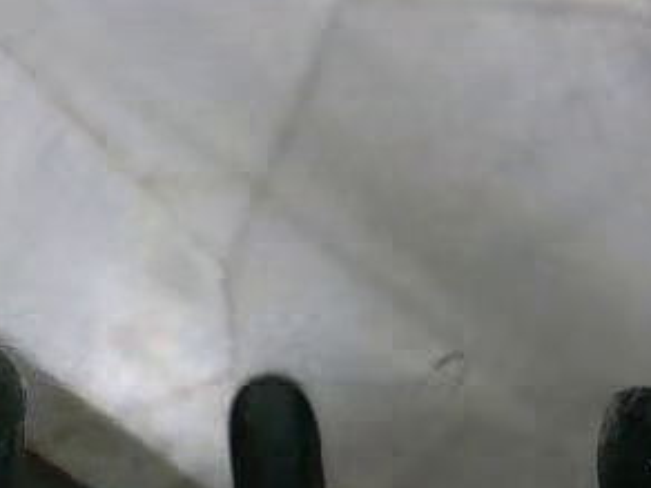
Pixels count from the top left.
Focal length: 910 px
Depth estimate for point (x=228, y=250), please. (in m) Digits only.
0.649
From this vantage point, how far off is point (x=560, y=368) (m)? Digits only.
0.664
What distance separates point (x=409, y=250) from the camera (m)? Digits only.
0.673
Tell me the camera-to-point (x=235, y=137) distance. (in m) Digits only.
0.656
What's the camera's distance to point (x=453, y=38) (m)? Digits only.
0.684
